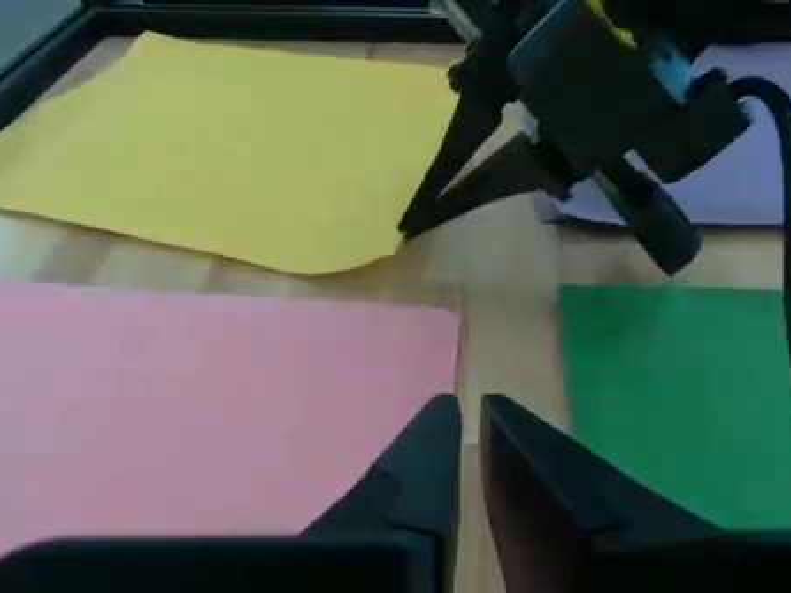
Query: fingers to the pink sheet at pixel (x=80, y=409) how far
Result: Around 19.5 centimetres to the pink sheet at pixel (x=80, y=409).
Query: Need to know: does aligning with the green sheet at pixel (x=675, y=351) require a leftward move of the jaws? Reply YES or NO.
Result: NO.
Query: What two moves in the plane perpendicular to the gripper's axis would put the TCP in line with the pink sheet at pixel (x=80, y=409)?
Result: Aligning the claw with the pink sheet at pixel (x=80, y=409) in gripper coordinates takes 15.2 centimetres to the left and 5.7 centimetres down.
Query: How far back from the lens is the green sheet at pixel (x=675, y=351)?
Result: Looks like 25.0 centimetres.
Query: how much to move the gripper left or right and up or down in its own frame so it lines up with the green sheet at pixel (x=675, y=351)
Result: To line the gripper up with the green sheet at pixel (x=675, y=351) in its own frame, it should move 9.9 centimetres to the right and 4.1 centimetres down.
